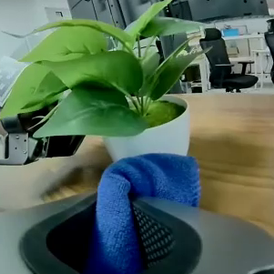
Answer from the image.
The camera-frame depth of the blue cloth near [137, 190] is ten centimetres.
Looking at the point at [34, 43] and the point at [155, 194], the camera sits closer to the point at [155, 194].
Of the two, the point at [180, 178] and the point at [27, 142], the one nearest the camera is the point at [180, 178].
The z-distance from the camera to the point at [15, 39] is one hundred eight centimetres.
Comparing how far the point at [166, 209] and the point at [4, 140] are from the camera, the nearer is the point at [166, 209].
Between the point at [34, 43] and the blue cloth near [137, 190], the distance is one hundred seventy-eight centimetres.
